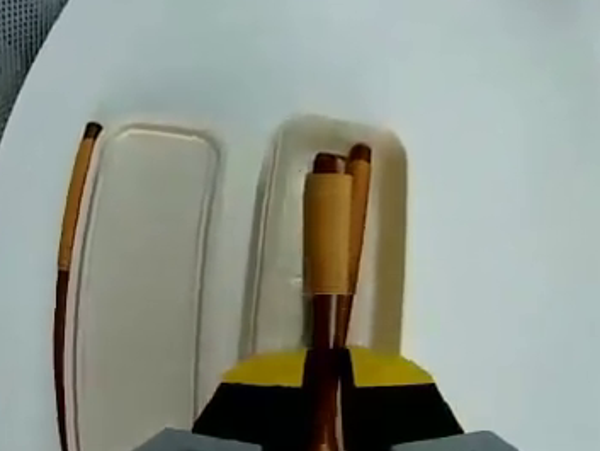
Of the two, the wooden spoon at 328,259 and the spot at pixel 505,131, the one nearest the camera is the wooden spoon at 328,259.
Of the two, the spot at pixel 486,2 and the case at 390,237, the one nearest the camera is the case at 390,237.
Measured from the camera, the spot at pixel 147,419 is 11.7 cm away.
